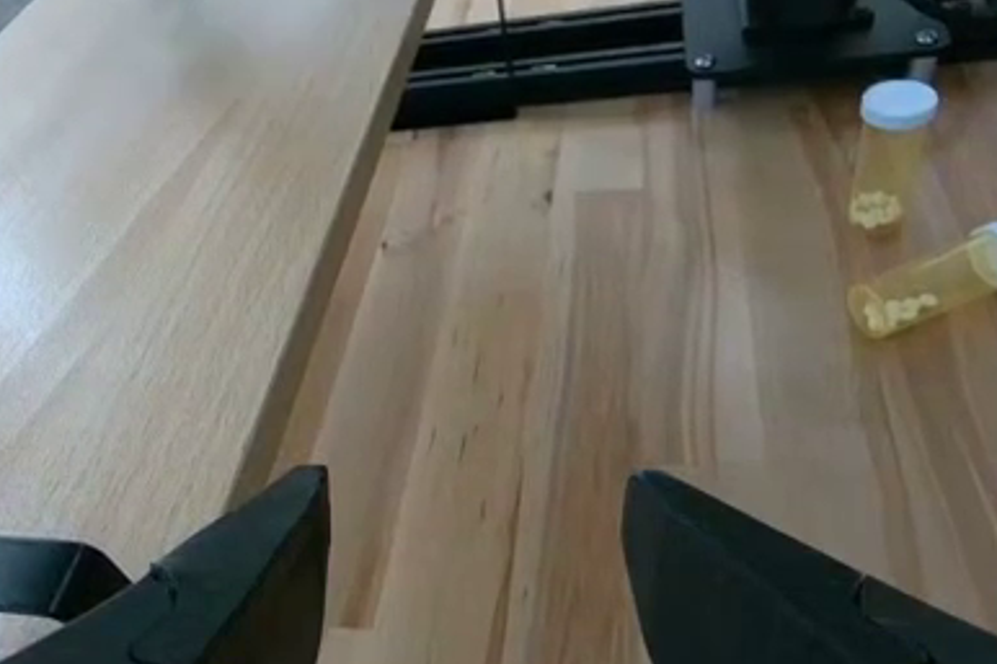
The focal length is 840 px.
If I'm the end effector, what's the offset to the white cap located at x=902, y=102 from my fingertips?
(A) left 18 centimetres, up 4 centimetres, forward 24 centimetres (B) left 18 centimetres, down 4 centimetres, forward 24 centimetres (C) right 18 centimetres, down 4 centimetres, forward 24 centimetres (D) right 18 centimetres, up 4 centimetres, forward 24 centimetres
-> (D)
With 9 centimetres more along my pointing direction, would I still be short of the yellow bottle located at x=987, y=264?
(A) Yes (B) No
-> (A)
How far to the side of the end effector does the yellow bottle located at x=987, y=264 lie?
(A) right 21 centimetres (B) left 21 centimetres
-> (A)
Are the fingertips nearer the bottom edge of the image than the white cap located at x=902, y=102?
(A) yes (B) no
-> (A)
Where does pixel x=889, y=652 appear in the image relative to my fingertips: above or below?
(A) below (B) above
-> (A)
